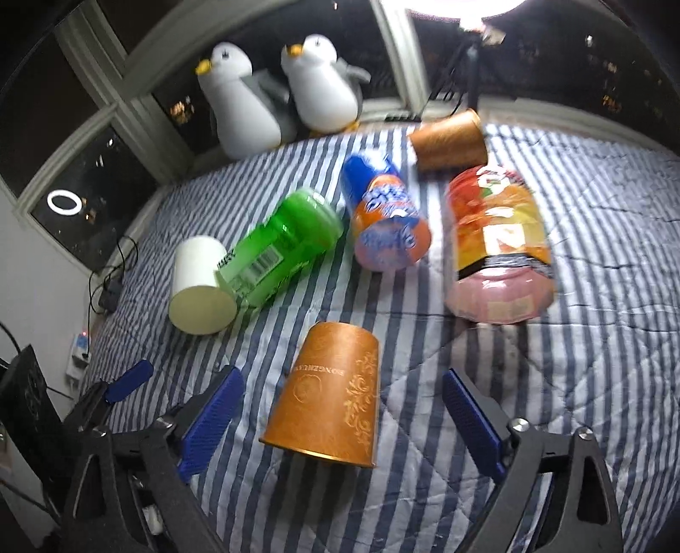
How about the orange-brown cup, does it exceed 2.7 cm across? Write 1 for yes and 0 for no. 1
Say the depth of the striped blanket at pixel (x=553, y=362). Report lengths in cm. The depth is 14.5 cm.
Report the point-to-point distance between the striped blanket and the orange-brown cup at pixel (x=330, y=389). Report lengths in cm. They're about 16.6 cm apart.
